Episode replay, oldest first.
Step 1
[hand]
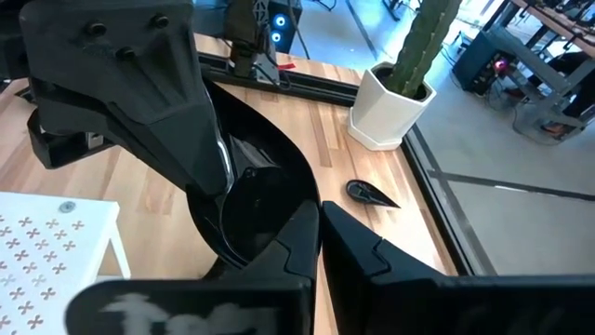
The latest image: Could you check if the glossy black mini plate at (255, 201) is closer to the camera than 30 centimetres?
Yes.
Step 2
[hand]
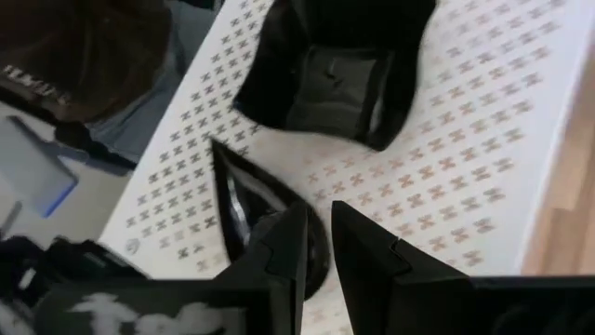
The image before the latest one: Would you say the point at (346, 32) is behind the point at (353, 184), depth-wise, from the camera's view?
Yes.
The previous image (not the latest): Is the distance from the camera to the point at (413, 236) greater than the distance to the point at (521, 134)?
No.
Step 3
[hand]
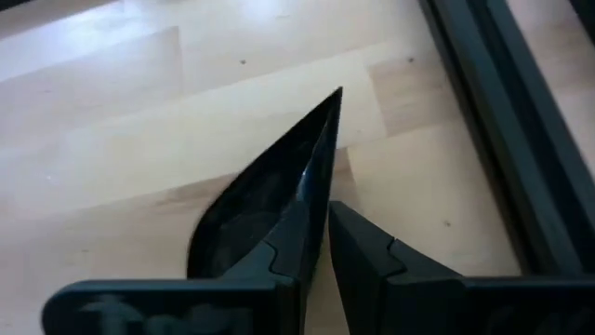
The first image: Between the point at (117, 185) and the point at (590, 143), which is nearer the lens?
The point at (117, 185).
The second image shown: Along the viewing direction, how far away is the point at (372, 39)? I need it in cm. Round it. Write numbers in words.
Eighteen centimetres.
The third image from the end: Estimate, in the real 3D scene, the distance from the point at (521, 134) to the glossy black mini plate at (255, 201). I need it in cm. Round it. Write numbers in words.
Three hundred sixty-seven centimetres.
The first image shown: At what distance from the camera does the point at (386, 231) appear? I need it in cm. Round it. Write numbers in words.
Fifty centimetres.
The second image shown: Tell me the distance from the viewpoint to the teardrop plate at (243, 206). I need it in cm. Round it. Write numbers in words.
Sixteen centimetres.
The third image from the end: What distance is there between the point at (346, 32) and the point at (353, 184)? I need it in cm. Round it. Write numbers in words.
Three hundred twenty-one centimetres.
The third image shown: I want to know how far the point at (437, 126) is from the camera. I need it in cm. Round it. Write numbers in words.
Twelve centimetres.
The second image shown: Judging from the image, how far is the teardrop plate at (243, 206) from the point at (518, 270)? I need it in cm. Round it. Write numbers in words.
Thirteen centimetres.
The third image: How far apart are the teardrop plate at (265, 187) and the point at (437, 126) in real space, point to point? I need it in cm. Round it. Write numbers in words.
Seven centimetres.
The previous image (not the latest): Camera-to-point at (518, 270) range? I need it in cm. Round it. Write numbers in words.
Thirteen centimetres.
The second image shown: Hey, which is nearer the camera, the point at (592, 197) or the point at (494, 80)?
The point at (494, 80).
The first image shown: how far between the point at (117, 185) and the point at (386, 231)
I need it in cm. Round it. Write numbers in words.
Forty-two centimetres.
